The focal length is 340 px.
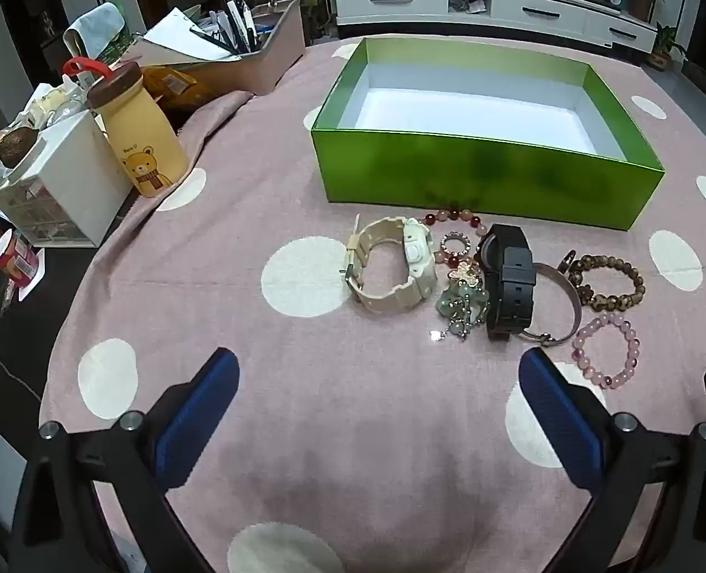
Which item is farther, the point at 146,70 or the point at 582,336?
the point at 146,70

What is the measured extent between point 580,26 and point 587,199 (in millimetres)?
2016

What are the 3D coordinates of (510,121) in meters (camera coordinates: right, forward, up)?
(0.172, 0.313, 0.179)

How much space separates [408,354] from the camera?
0.21 meters

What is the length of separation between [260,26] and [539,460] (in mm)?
611

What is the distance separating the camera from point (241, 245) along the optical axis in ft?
0.88

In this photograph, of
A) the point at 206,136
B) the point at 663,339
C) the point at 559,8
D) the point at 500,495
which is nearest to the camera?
the point at 500,495

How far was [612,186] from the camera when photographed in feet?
0.64

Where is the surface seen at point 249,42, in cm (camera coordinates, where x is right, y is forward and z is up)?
(-14.9, 36.1, 32.6)

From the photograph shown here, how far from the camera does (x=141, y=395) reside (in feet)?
0.69

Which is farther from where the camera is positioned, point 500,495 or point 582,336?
point 582,336

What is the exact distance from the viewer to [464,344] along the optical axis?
207mm

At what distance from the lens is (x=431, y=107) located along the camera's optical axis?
338 mm

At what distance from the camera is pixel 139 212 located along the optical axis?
0.29 metres

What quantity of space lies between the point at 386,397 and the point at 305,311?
0.08 meters

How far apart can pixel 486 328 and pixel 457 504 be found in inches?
4.48

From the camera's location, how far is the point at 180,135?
1.177 feet
